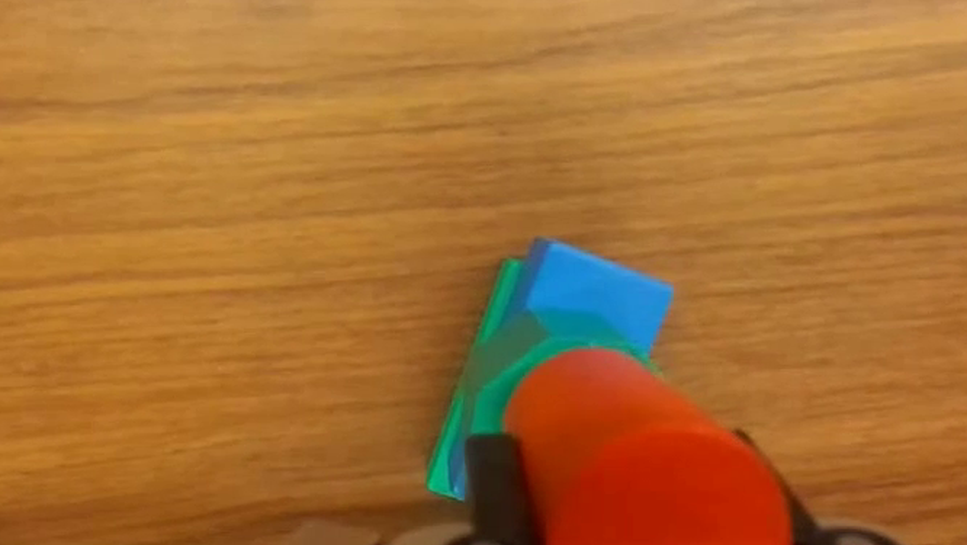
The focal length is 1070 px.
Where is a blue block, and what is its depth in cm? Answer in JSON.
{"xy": [574, 279], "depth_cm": 23.5}
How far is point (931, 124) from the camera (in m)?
0.258
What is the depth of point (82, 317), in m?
0.265
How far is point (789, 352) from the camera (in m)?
0.268
